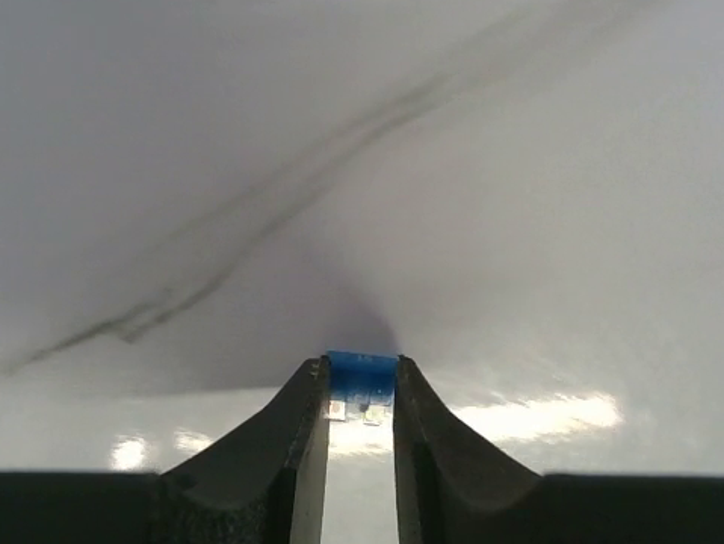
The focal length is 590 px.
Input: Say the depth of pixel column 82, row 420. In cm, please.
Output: ~15.0cm
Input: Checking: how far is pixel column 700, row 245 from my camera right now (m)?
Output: ~0.155m
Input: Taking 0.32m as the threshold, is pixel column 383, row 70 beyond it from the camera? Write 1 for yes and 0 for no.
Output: 0
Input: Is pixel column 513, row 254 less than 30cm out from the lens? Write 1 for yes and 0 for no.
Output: 1
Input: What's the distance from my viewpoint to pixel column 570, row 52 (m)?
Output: ~0.138m
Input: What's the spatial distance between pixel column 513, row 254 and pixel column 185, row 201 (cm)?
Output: ~8.1cm
